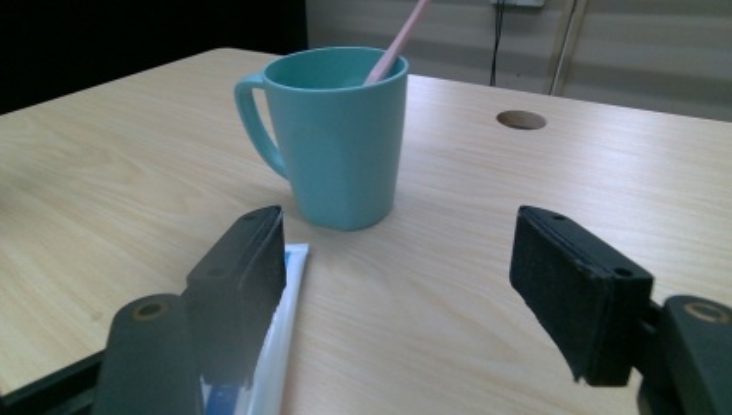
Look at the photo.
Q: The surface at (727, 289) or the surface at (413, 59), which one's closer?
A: surface at (727, 289)
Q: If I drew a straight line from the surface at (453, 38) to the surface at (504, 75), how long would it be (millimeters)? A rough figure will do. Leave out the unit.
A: 231
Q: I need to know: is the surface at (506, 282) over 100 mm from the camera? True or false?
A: True
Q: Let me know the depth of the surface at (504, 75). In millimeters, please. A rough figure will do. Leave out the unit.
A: 1358
